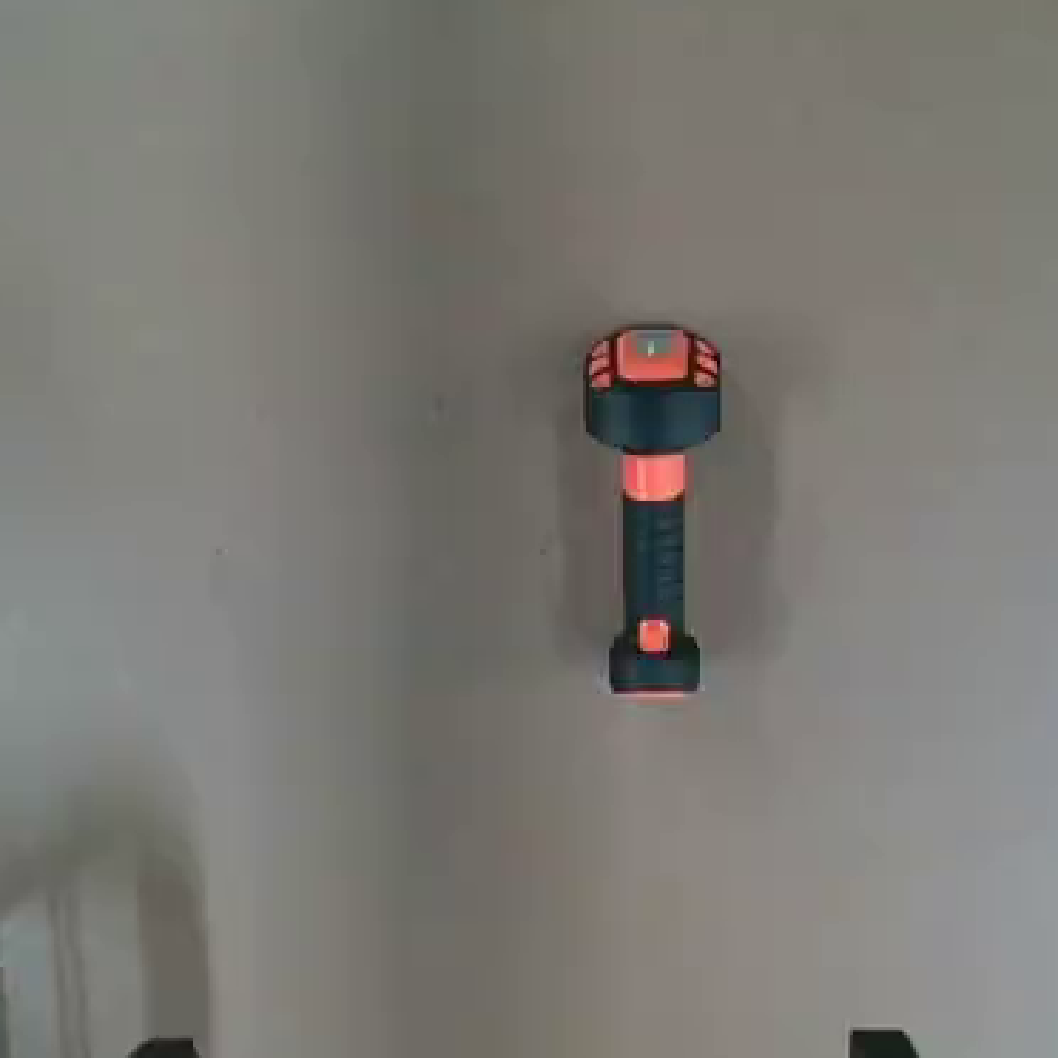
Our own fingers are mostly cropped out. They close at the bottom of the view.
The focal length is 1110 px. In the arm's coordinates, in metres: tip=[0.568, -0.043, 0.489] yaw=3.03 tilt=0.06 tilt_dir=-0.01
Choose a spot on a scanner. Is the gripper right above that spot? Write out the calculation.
Scanner: pixel (649, 507)
Going straight down, the gripper lands at: (627, 662)
Error right in the picture ≈ 0.011 m
Error up in the picture ≈ 0.079 m
Picture right, in the arm's axes = (cos(yaw), sin(yaw)) = (cos(3.03), sin(3.03)) = (-0.994, 0.111)
Picture up, in the arm's axes = (-sin(yaw), cos(yaw)) = (-0.111, -0.994)
Move = error right × picture right + error up × picture up = 0.011 × (-0.994, 0.111) + 0.079 × (-0.111, -0.994) = (-0.020, -0.077) m
Target = tip + move = (0.568, -0.043) + (-0.020, -0.077) = (0.548, -0.120) m
Length of the move = √((-0.020)² + (-0.077)²) = 0.080 m
Lined up (within 0.02 m)? 0.080 ≥ 0.02, so no
